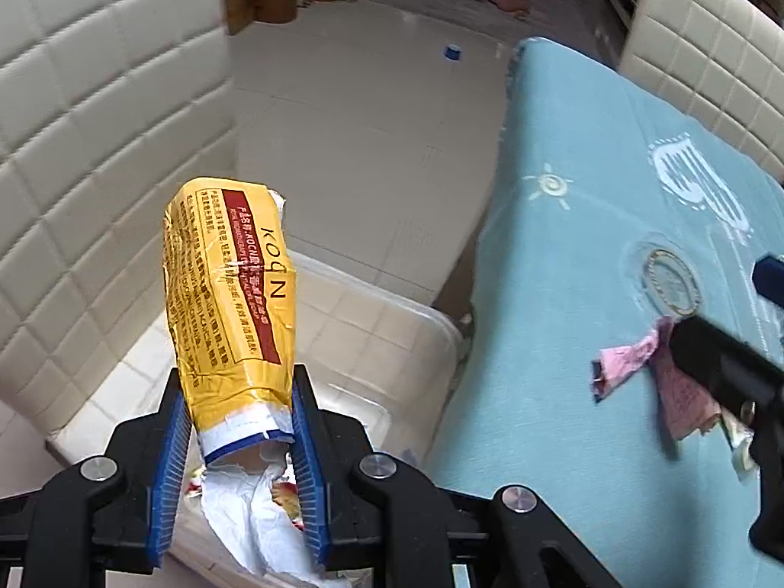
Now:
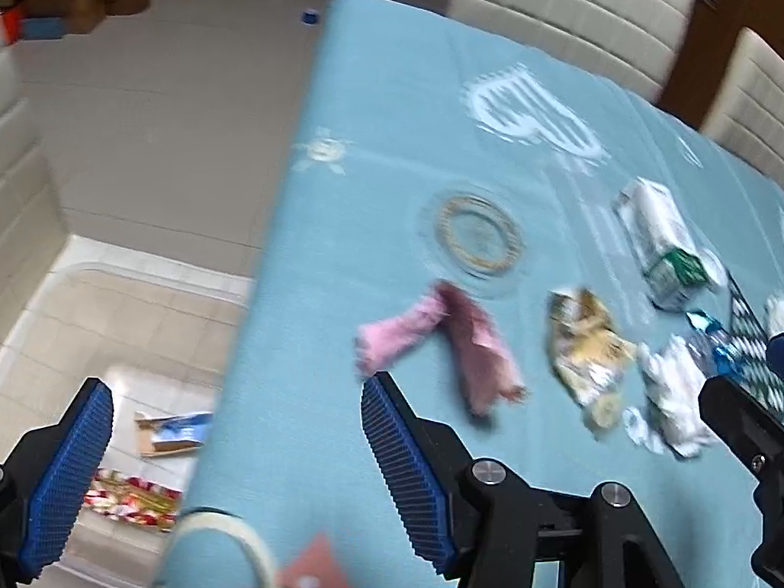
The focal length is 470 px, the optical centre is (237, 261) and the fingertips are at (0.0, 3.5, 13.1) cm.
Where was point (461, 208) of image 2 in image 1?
[657, 258]
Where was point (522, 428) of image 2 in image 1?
[695, 460]
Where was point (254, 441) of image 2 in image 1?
[512, 443]
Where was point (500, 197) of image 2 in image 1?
[685, 254]
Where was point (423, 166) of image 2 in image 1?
[627, 214]
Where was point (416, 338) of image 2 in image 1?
[638, 366]
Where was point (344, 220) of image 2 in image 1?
[574, 251]
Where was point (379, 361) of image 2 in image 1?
[613, 383]
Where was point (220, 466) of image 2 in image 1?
[481, 465]
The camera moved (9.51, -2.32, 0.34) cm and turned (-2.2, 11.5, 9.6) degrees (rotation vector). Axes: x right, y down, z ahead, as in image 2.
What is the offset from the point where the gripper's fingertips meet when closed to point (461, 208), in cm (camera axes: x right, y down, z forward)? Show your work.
Same point in image 1: (657, 258)
Lens distortion: too large to triangulate
Depth ≈ 28.6 cm
Right of the camera ≈ 14.8 cm
Down from the camera ≈ -3.5 cm
Offset = (right, down, depth) - fingertips = (14.8, -3.5, 28.6) - (0.0, 3.5, 13.1) = (14.8, -7.0, 15.5) cm
If I closed now, would that point be between the fingertips? no
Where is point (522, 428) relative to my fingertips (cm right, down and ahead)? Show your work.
Same point in image 1: (695, 460)
Lens distortion: too large to triangulate
Depth ≈ 20.3 cm
Right of the camera ≈ 15.0 cm
Down from the camera ≈ 8.8 cm
Offset = (right, down, depth) - fingertips = (15.0, 8.8, 20.3) - (0.0, 3.5, 13.1) = (15.0, 5.3, 7.2) cm
If I closed now, would that point be between the fingertips? no
